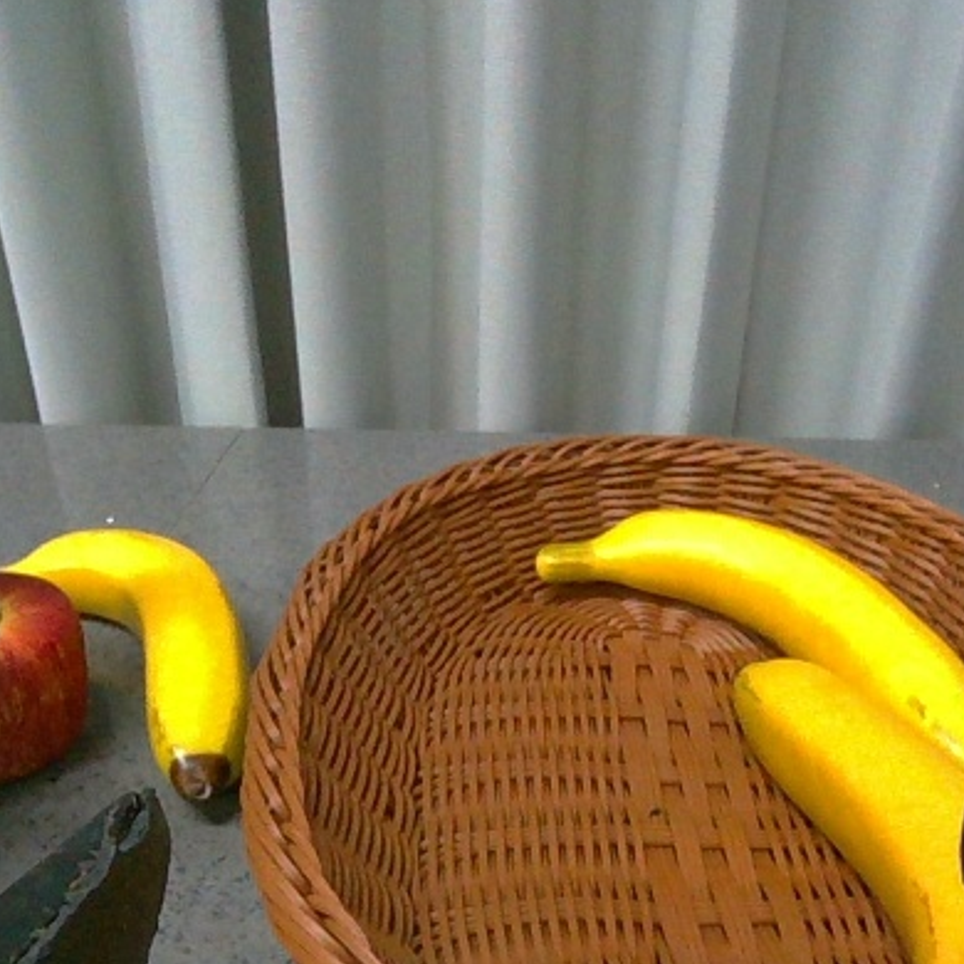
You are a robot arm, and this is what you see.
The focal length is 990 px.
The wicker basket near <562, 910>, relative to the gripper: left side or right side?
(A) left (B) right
B
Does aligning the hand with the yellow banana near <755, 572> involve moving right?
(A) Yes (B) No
A
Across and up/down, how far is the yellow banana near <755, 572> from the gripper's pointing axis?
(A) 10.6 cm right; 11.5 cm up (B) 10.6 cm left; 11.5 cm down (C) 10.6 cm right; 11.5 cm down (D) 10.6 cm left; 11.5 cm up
C
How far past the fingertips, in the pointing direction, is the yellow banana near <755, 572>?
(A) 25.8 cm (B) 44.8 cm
A
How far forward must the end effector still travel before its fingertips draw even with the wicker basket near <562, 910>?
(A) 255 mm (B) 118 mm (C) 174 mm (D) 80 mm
B
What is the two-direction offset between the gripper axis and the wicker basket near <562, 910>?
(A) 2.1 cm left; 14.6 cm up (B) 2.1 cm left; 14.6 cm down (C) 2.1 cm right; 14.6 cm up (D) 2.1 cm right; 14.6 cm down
D
